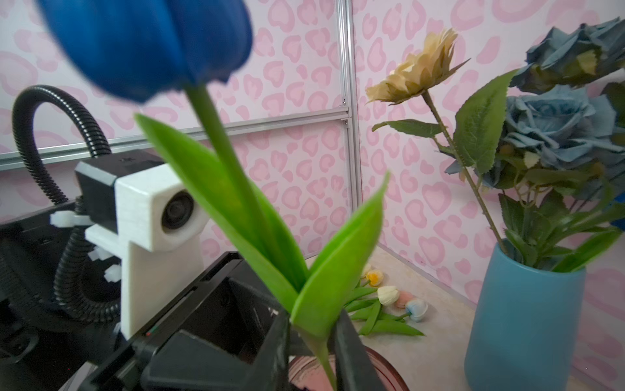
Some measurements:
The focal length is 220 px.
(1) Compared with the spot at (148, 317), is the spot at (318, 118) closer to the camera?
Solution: No.
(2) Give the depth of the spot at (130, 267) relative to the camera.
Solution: 9.6cm.
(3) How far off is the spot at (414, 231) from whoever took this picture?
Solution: 58.7cm.
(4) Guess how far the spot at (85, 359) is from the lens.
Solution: 14.8cm.
